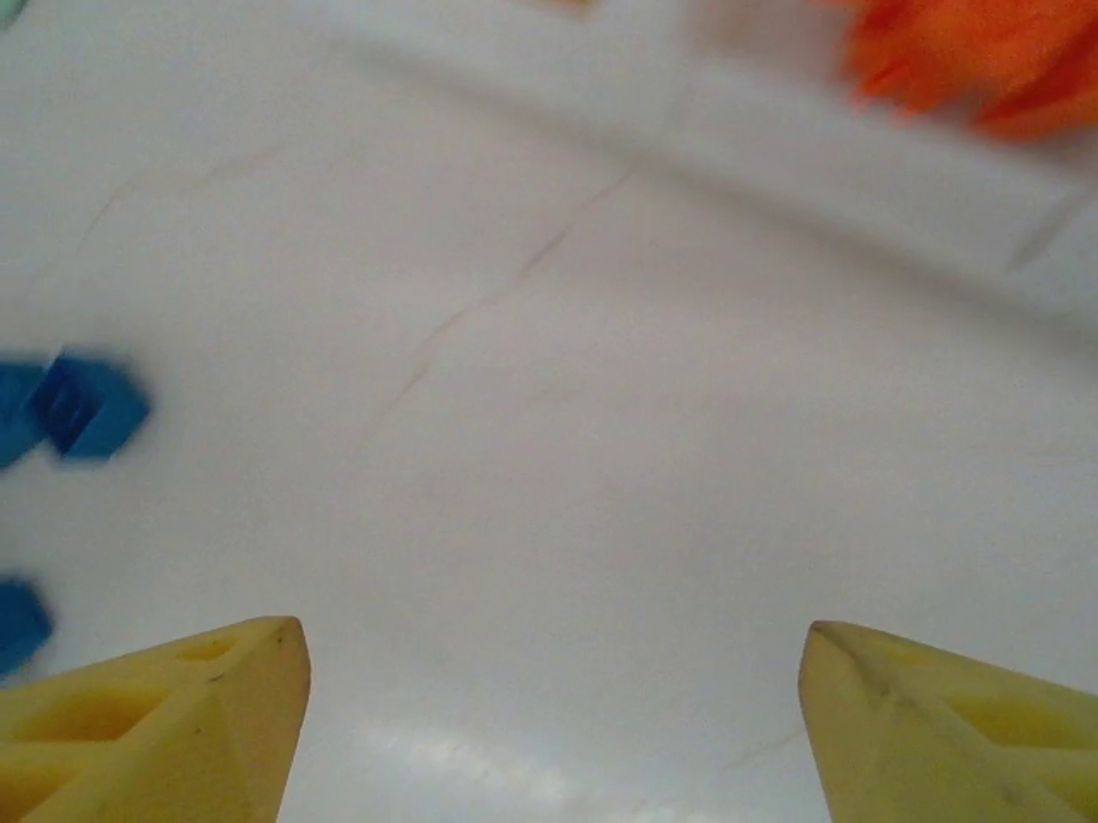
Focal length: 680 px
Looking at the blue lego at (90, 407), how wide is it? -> Around 0.038 m
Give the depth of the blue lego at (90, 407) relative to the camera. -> Around 0.252 m
